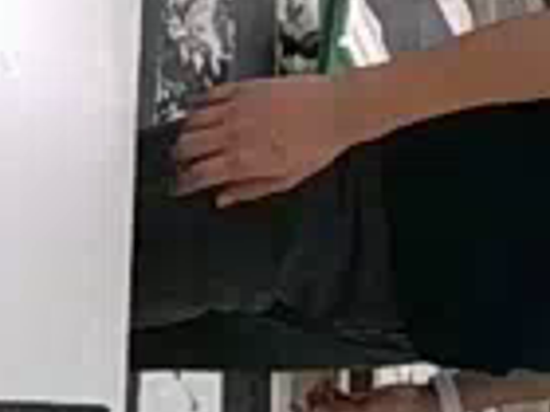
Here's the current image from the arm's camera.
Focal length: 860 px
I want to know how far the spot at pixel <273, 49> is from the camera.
291.1 centimetres.
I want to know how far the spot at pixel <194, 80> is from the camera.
236.4 centimetres.
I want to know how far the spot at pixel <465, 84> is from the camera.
81.0 centimetres.
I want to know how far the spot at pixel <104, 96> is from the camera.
61.7 centimetres.
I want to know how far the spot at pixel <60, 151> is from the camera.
57.0 centimetres.
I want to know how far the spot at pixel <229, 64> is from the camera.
258.7 centimetres.
